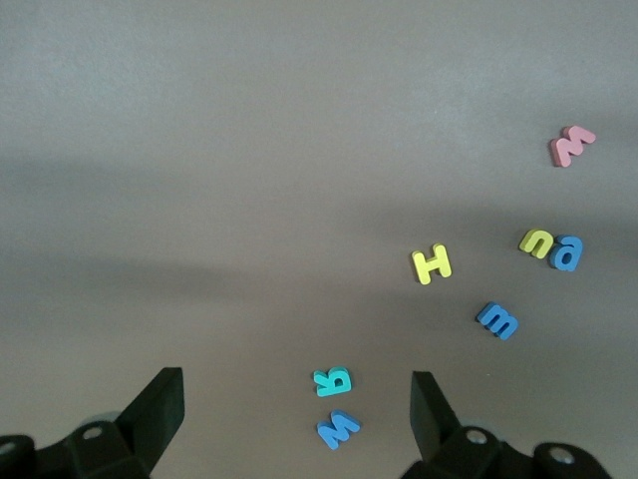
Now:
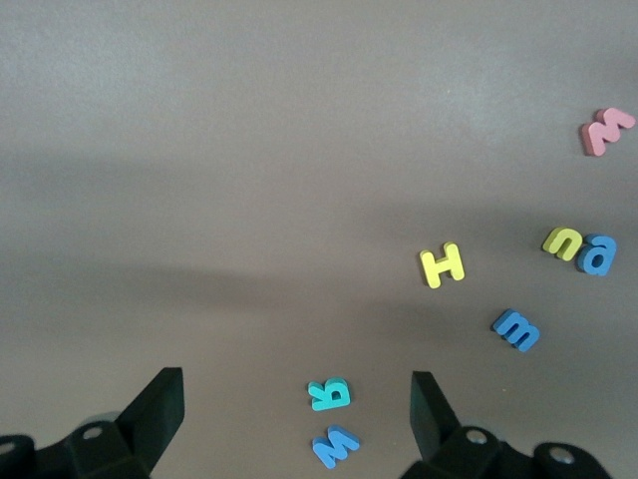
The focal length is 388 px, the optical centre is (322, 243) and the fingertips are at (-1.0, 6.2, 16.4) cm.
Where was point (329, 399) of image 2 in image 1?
[332, 386]
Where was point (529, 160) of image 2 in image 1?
[506, 170]
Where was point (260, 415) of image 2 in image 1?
[269, 402]
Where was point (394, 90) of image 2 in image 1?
[388, 110]
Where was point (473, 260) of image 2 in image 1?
[458, 259]
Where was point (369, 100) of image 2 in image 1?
[365, 119]
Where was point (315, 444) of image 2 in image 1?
[320, 427]
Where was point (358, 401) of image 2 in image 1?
[358, 387]
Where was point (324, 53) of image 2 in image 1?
[325, 77]
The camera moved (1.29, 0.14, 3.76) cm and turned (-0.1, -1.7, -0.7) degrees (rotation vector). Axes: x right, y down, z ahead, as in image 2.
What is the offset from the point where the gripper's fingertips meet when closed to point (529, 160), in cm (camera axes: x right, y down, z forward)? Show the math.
In image 1: (506, 170)
Lens distortion: small
With the camera's turn undone = (506, 170) rotated by (0.1, 1.7, 0.7) degrees = (521, 171)
Shift in y = 171 - 160 = 11 px
Pixels from centre = 171 - 243 = -72 px
Depth = (focal length * move down - pixels from centre * move ahead) / shift = (388 * 0.14 - (-72) * 3.76) / 11 = (54.32 - (-270.72)) / 11 = 325.04 / 11 = 29.5 cm
Right of the camera ~ 16.0 cm
Down from the camera ~ -6.4 cm
Offset = (right, down, depth) - fingertips = (16.0, -6.4, 29.5) - (-1.0, 6.2, 16.4) = (17.0, -12.6, 13.1) cm
Would the fingertips close on that exact spot? no
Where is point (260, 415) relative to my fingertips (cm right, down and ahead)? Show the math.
In image 1: (269, 402)
Lens distortion: small
With the camera's turn undone = (269, 402) rotated by (0.1, 1.7, 0.7) degrees = (279, 400)
Shift in x = 279 - 260 = 19 px
Pixels from centre = 279 - 322 = -43 px
Depth = (focal length * move right - pixels from centre * move ahead) / shift = (388 * 1.29 - (-43) * 3.76) / 19 = (500.52 - (-161.68)) / 19 = 662.2 / 19 = 34.9 cm
Right of the camera = (x - centre x) * depth / focal length = (260 - 322) * 34.9 / 388 = -5.6 cm
Down from the camera = (y - centre y) * depth / focal length = (415 - 243) * 34.9 / 388 = 15.5 cm
Offset = (right, down, depth) - fingertips = (-5.6, 15.5, 34.9) - (-1.0, 6.2, 16.4) = (-4.6, 9.3, 18.5) cm
Would the fingertips close on that exact spot? no
